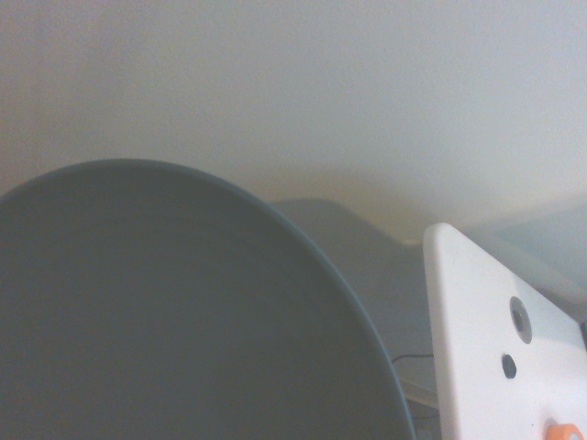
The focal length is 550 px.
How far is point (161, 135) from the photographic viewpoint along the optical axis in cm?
66.6

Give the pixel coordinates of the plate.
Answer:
[164, 311]

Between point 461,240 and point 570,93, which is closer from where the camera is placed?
point 570,93

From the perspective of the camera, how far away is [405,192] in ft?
2.51

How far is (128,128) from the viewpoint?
0.66 m

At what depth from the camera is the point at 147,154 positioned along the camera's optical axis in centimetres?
69.8

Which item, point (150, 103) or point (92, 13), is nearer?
point (92, 13)

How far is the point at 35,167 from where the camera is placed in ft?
2.39

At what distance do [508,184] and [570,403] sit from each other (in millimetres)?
341

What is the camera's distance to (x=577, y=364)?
0.90m

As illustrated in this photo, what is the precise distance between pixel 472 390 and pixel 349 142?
1.030 ft

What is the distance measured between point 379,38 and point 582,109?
0.847ft

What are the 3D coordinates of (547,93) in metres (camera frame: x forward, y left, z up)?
(0.601, -0.275, 0.144)

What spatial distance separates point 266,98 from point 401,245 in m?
0.39

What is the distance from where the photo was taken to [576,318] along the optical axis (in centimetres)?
115.7

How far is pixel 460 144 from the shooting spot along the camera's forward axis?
26.64 inches

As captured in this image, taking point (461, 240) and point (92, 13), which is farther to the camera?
point (461, 240)

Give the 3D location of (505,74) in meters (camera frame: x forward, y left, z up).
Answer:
(0.580, -0.222, 0.158)
